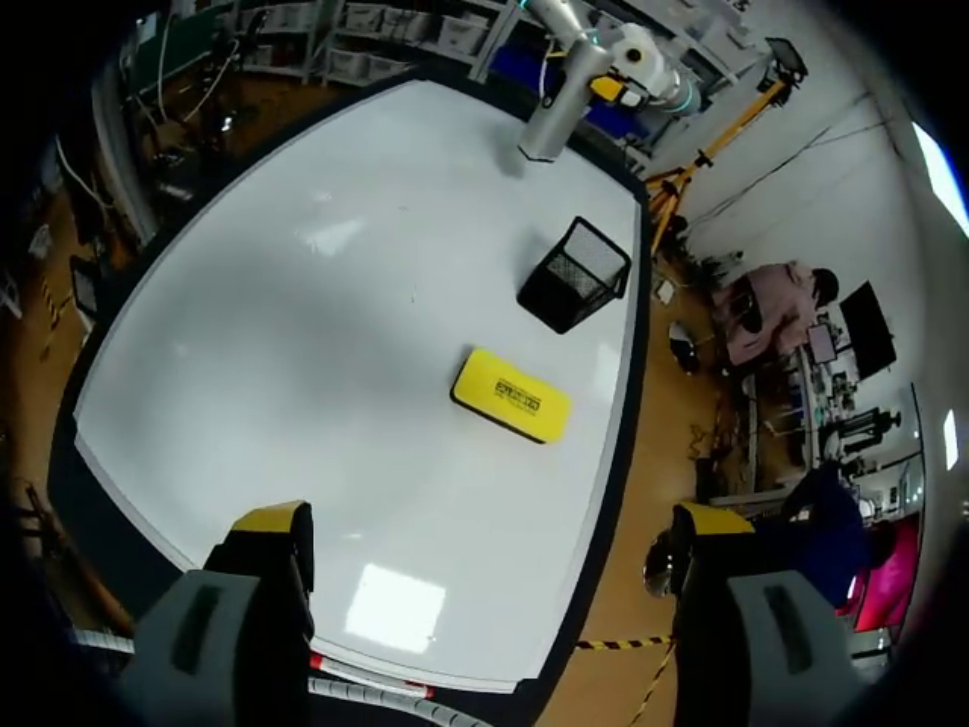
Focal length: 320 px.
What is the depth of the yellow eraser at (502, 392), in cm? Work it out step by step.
Real size ~ 11.2 cm
Edge pixels: (460, 371), (566, 424)
Size in pixels = sqrt((566 - 460)**2 + (424 - 371)**2) = 119 px
Distance = focal length * real size / size in pixels = 320 * 11.2 / 119 = 30.1 cm
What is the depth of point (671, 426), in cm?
153.7
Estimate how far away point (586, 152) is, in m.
0.59
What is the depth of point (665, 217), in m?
1.52
